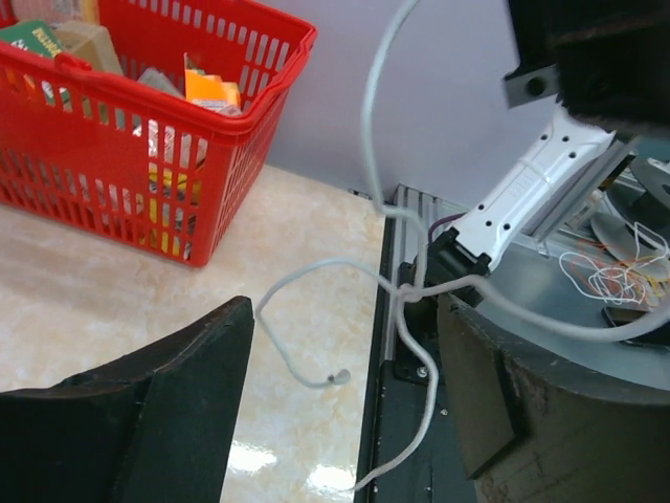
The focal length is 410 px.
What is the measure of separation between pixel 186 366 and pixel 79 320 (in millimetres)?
426

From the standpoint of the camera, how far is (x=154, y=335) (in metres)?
0.45

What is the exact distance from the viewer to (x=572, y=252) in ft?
2.65

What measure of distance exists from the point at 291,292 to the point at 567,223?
0.66 meters

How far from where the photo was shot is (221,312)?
0.12 metres

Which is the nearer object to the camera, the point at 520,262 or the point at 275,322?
the point at 275,322

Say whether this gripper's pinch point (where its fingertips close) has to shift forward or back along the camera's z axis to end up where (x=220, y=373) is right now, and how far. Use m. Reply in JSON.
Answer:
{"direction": "back", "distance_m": 0.038}

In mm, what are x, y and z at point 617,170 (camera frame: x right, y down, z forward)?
(577, -171, 843)

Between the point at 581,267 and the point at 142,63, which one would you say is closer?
the point at 142,63

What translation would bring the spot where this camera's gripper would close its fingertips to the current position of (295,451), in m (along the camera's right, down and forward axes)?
(-0.046, 0.181, 0.261)

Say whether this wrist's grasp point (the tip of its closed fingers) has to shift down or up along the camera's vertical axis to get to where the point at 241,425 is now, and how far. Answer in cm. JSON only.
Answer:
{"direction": "down", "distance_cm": 15.6}

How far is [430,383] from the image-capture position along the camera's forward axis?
499mm

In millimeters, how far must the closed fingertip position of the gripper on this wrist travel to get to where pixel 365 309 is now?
420

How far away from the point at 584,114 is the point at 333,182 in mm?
689

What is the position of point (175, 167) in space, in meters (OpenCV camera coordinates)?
(-0.159, -0.082, 0.392)

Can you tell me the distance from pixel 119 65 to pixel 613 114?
2.149ft

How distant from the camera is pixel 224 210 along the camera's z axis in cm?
47.2

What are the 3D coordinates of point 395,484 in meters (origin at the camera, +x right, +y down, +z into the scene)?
(0.056, 0.236, 0.413)

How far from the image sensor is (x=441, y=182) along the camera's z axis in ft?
2.57

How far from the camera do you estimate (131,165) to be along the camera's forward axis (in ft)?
1.32

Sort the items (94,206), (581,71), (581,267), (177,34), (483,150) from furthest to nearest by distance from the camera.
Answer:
(581,267), (483,150), (177,34), (94,206), (581,71)

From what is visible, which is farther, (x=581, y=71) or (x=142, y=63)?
(x=142, y=63)

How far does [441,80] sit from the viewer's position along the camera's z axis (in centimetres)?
64.4

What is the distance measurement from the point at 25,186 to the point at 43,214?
4.4 centimetres

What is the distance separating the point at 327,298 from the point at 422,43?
1.324ft

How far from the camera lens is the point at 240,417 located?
41.6 cm

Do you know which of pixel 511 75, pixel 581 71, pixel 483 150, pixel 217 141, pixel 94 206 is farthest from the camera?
pixel 483 150
